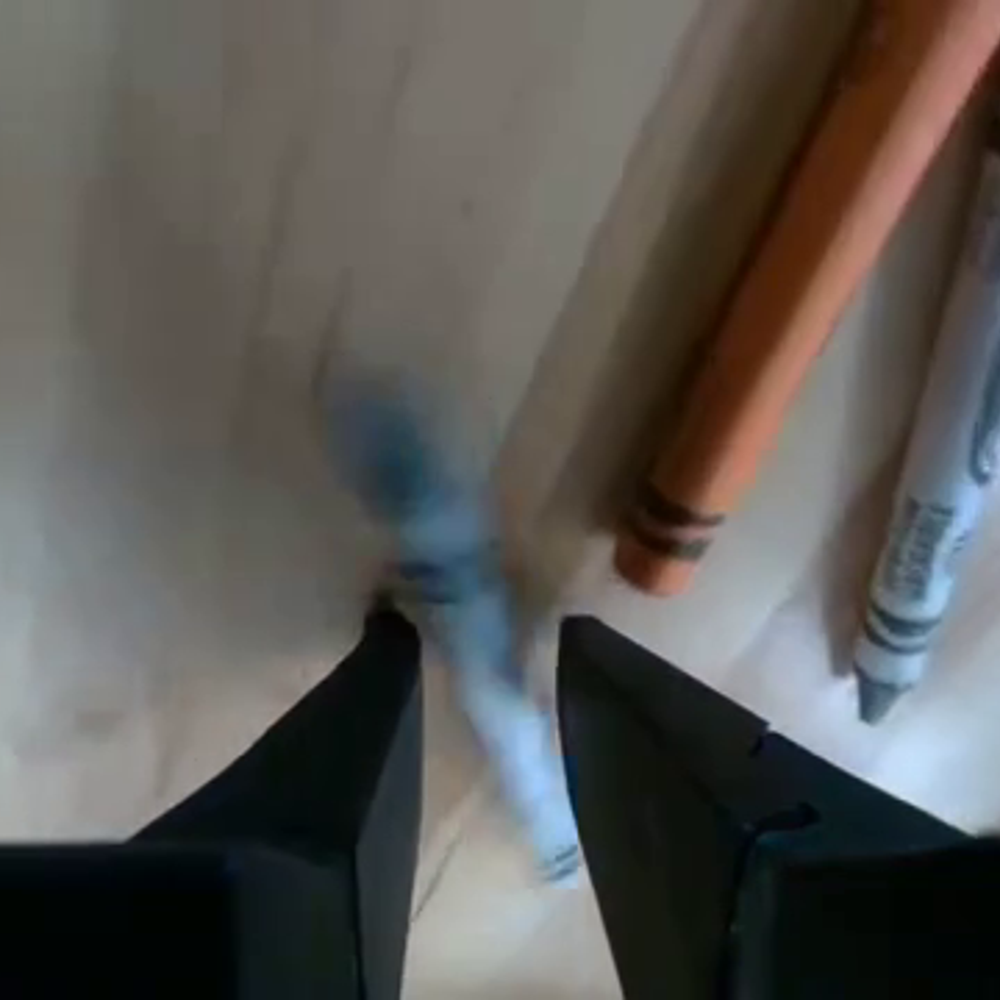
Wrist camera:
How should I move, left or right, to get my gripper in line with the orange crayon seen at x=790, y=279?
right
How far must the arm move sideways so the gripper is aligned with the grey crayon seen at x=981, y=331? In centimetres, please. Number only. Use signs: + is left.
-4.4
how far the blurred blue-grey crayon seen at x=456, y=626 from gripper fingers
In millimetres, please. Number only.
7
